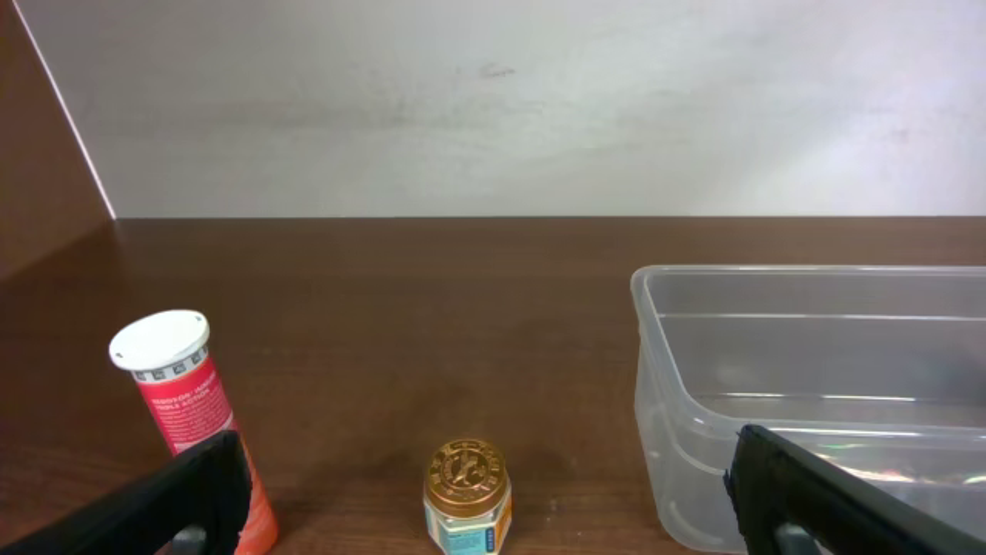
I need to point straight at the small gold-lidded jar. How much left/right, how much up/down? Shift 1.3cm left and 11.9cm down.
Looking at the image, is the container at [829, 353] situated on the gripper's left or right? The answer is right.
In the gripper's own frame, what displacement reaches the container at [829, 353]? Shift 21.3cm right, 10.9cm down and 19.1cm forward.
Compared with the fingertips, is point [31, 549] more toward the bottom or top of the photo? Point [31, 549] is closer to the bottom edge than the fingertips.
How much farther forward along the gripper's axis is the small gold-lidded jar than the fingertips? Approximately 10.1cm.
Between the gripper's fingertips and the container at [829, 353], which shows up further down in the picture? In the picture, the gripper's fingertips appear further down.
